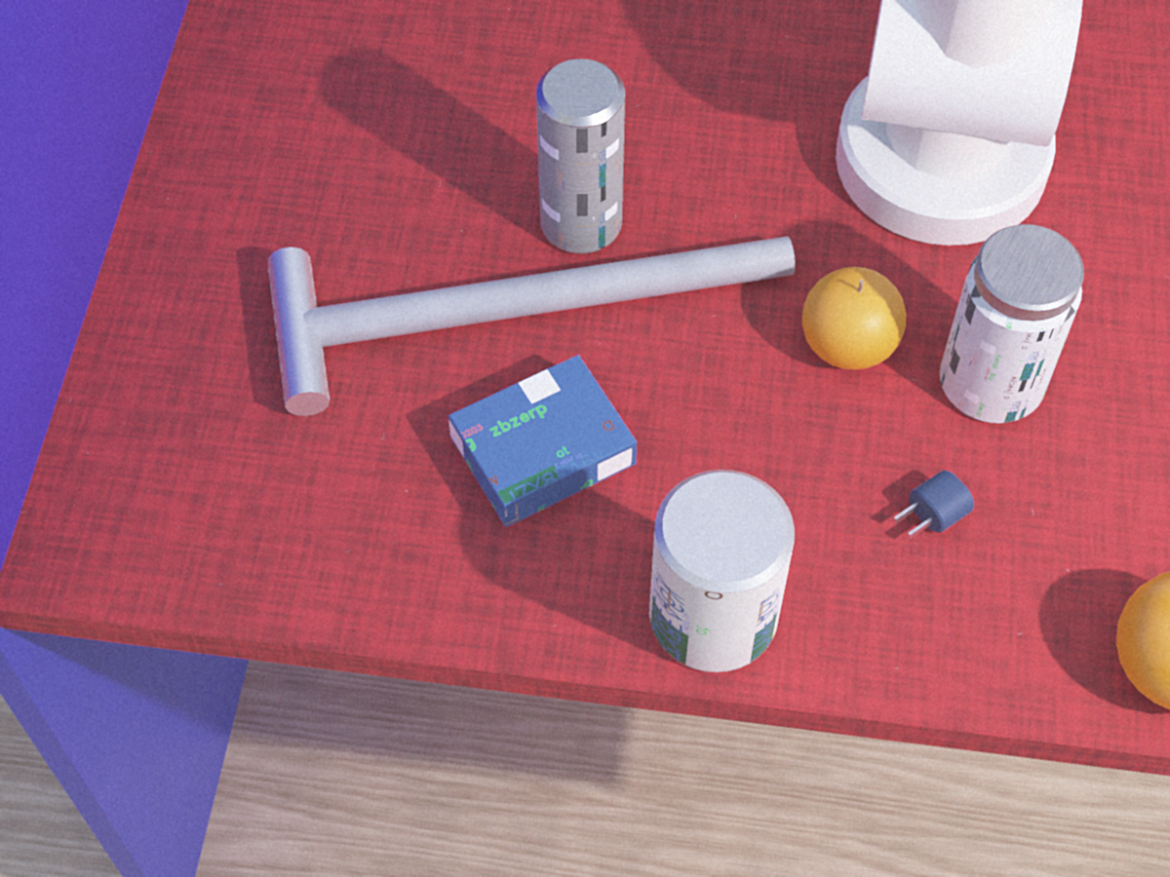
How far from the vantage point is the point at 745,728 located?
172.8 cm

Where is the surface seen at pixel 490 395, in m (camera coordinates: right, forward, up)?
(-0.058, 1.178, 0.027)

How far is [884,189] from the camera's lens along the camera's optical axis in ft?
3.993

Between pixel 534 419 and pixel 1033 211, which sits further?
pixel 1033 211

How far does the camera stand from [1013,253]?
1.079 metres

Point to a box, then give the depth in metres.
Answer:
[542,439], 1.129 metres

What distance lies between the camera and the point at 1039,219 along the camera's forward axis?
124.7 centimetres

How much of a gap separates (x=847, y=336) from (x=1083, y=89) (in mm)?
303

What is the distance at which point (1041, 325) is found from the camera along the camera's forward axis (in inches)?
42.33

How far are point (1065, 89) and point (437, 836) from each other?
88.8 cm

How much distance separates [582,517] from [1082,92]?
0.477m

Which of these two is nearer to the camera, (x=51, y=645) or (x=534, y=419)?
(x=534, y=419)

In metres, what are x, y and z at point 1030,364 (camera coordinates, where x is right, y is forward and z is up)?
(0.259, 1.106, 0.043)

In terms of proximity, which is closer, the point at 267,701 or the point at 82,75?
the point at 82,75

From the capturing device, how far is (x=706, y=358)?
1.192 metres

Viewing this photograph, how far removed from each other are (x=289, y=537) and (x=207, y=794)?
61.6cm

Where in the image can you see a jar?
[1011,323]

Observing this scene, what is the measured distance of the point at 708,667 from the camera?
3.518ft

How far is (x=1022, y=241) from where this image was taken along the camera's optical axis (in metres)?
1.084
